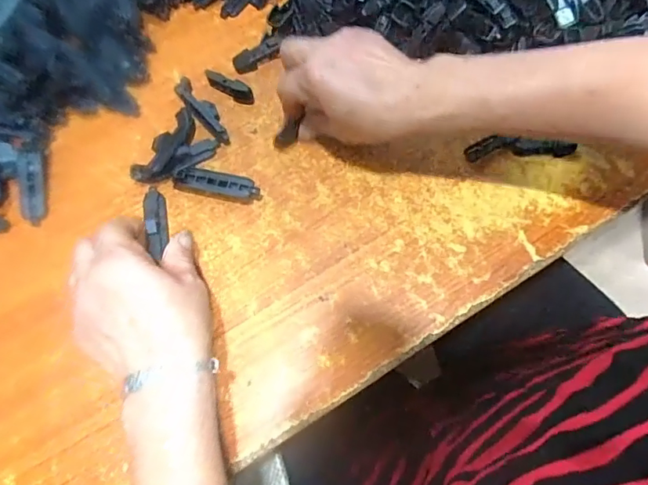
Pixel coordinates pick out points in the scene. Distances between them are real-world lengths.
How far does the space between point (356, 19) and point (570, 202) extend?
0.241 meters

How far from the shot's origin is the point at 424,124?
0.337 meters

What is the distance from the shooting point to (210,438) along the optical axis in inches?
11.02

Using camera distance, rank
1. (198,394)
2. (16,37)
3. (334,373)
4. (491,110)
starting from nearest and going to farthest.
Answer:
(198,394) → (491,110) → (334,373) → (16,37)

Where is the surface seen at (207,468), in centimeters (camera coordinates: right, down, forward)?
(-6.4, 12.4, 27.1)

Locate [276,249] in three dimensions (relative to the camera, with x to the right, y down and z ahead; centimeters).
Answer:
(-3.8, 0.6, 39.6)

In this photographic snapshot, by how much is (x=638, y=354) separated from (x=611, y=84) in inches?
6.22

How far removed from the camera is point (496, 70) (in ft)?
1.037

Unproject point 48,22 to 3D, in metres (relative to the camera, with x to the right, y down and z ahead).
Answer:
(-0.231, -0.185, 0.414)

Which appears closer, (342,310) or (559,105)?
(559,105)

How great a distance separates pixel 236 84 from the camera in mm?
434

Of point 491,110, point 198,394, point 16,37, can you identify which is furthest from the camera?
point 16,37

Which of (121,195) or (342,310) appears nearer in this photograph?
(342,310)

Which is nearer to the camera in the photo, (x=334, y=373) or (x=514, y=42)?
(x=334, y=373)

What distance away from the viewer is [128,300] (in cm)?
29.7

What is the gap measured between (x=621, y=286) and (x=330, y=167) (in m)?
0.861

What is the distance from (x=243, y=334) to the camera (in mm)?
373

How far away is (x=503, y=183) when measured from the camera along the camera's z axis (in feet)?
1.341

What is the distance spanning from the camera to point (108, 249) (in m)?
0.313

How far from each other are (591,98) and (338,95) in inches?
6.26

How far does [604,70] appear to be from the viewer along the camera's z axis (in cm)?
29.4

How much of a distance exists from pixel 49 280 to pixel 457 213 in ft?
1.085

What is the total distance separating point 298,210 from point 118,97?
0.197 meters
